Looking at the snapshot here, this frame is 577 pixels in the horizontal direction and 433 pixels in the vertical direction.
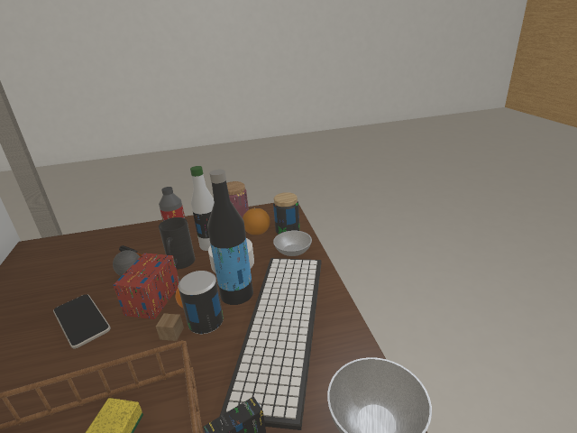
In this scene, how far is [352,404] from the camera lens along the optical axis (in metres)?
0.604

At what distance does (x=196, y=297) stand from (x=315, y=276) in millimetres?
295

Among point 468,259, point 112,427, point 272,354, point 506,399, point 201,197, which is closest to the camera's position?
point 112,427

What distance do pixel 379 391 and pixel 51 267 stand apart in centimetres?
89.0

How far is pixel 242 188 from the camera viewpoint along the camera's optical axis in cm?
114.7

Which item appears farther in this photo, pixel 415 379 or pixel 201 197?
pixel 201 197

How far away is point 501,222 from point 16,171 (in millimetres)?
2727

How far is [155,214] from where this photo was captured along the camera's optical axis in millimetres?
2638

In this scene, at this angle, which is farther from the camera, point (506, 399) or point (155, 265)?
point (506, 399)

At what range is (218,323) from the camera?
0.773m

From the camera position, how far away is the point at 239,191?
1.137 m

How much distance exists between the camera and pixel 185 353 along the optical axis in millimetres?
631

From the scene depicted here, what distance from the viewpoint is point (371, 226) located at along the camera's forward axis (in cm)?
231.4

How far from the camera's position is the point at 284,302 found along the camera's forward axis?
0.811 m

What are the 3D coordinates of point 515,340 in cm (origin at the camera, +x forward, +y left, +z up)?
(148.9, -89.4, -48.9)

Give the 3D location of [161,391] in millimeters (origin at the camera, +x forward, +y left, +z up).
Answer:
(656, 220, -303)

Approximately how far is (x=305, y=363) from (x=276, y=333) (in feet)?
0.304
